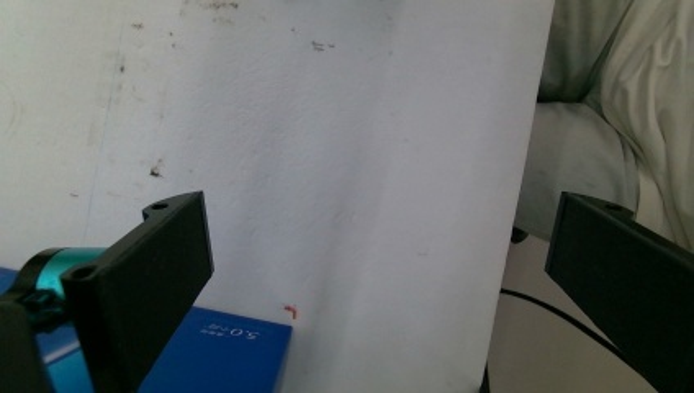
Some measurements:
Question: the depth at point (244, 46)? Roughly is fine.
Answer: 246 millimeters

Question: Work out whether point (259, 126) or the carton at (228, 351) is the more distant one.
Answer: point (259, 126)

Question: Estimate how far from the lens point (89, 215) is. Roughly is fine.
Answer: 244 millimeters

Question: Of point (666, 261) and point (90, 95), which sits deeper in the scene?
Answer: point (90, 95)

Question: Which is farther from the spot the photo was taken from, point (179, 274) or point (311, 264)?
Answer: point (311, 264)

